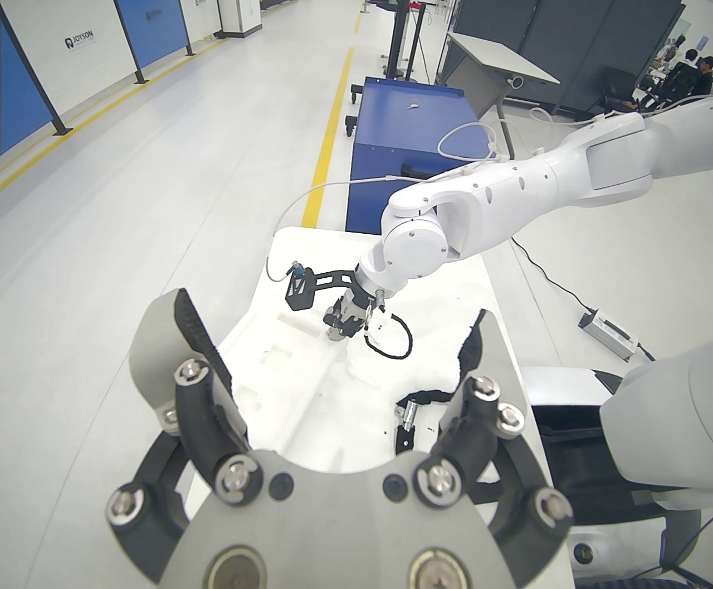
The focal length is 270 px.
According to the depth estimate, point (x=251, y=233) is 1.6 m from the camera.
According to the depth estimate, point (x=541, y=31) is 2.8 m from the camera.
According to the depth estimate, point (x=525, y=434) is 0.5 m from the camera.
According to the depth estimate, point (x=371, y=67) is 3.8 m from the camera.
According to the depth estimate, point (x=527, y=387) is 0.8 m from the camera.
